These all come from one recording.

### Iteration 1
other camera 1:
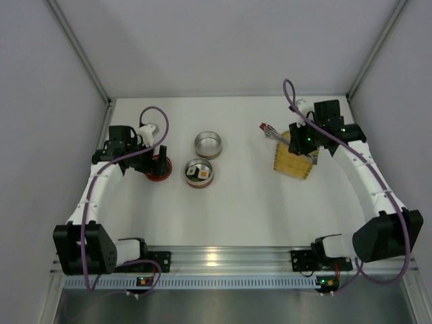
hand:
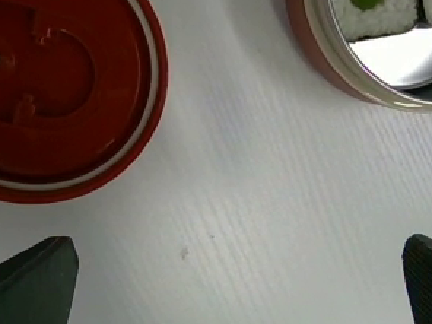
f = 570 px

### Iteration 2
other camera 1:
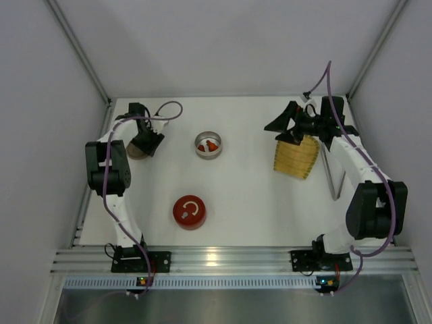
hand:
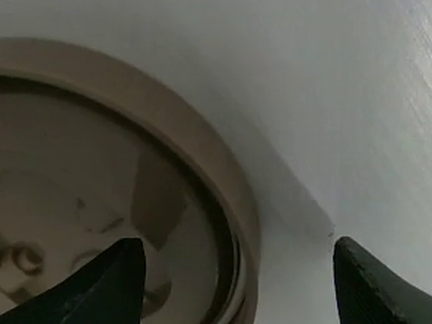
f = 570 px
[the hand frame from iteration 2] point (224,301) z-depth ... 160 millimeters
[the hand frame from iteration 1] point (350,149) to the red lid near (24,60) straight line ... 162 millimeters
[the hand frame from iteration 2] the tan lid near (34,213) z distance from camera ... 156 millimeters
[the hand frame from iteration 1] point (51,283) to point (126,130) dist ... 137 millimeters
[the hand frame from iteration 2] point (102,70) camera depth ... 130 millimeters
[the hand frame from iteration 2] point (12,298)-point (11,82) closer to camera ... point (11,82)
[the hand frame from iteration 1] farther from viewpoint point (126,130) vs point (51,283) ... point (126,130)
